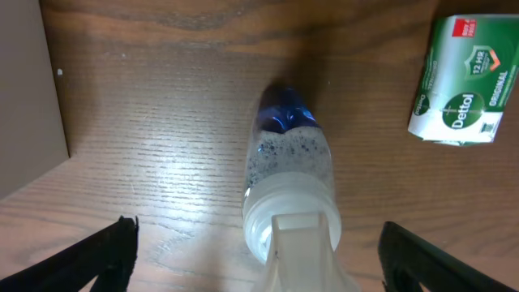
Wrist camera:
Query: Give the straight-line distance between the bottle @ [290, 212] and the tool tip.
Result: 0.016 meters
